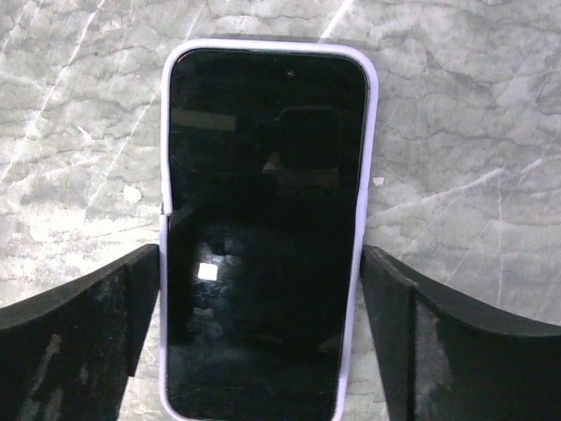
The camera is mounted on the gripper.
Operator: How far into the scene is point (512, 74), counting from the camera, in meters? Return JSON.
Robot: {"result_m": 0.139}
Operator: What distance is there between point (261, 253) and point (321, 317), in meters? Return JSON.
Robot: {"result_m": 0.034}
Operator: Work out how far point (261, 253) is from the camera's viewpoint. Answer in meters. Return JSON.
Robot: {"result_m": 0.144}
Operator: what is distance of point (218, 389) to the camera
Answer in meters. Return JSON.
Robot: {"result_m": 0.153}
